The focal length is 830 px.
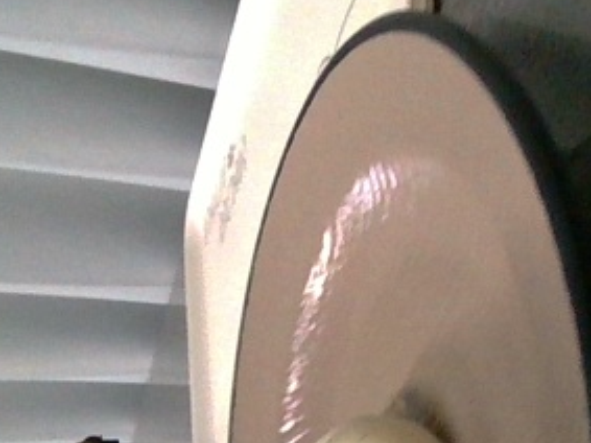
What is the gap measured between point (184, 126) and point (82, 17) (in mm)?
136

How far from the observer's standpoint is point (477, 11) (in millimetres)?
261

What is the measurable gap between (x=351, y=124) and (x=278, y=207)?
0.056m

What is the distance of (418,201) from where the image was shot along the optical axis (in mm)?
214

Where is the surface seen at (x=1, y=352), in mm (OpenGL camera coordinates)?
(-304, -137, -885)

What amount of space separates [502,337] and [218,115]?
487 millimetres

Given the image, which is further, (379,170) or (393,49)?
(379,170)

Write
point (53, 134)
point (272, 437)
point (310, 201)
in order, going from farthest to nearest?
point (53, 134)
point (272, 437)
point (310, 201)

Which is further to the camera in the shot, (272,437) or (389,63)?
(272,437)

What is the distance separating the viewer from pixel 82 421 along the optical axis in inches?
39.83

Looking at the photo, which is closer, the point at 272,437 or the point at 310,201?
the point at 310,201

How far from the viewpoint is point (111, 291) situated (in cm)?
81.5

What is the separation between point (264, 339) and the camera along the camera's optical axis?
29.1cm

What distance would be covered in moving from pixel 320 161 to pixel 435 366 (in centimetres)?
7.0

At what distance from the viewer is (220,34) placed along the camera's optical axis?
0.637 meters

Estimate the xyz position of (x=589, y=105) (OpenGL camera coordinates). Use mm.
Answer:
(71, 28, -197)

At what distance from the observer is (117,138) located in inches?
27.73

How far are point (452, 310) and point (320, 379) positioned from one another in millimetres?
81

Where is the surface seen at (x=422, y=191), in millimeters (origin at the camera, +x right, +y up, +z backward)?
(32, 7, -209)

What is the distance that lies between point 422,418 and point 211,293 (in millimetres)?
411

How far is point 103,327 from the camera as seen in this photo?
2.931 feet

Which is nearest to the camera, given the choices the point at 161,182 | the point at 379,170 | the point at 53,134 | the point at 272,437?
the point at 379,170

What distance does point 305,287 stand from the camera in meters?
0.276
